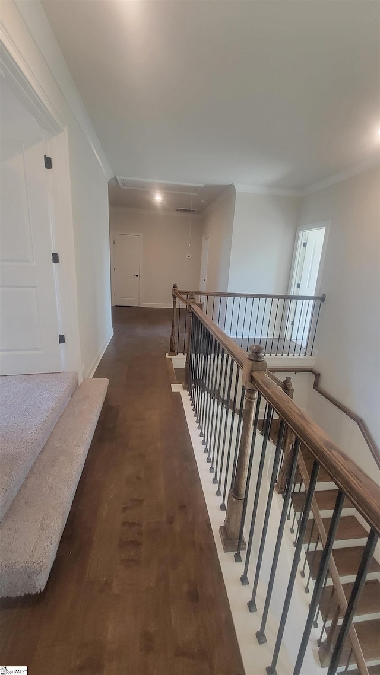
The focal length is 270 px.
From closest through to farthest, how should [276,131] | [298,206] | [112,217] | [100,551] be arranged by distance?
[100,551] → [276,131] → [298,206] → [112,217]

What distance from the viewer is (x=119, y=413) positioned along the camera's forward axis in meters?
2.32

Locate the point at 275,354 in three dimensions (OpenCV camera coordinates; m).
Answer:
(1.33, 0.27, 4.23)

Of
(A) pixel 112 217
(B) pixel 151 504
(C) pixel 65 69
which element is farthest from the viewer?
(A) pixel 112 217

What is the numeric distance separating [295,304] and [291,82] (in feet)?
9.69

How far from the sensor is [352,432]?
3389mm

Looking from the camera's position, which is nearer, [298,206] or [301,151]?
[301,151]

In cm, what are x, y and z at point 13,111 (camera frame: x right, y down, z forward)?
(-116, -148, 179)

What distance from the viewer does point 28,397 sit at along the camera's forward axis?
1.86 m

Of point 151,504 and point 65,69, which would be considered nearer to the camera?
point 151,504

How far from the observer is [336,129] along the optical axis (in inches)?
102

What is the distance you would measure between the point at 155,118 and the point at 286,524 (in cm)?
423

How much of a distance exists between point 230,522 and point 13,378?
1.87m

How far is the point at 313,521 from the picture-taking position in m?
2.86

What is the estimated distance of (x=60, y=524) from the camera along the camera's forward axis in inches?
46.8

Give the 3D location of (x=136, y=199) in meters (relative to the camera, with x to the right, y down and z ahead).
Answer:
(-1.14, -2.93, 5.79)

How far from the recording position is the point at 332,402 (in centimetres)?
377

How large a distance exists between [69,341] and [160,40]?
2119 millimetres

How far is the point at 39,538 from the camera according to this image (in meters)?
1.10

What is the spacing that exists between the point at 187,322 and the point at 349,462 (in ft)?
9.23

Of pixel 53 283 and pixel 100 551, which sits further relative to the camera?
pixel 53 283

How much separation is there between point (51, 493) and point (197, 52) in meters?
2.71

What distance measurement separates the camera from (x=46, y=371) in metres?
2.25
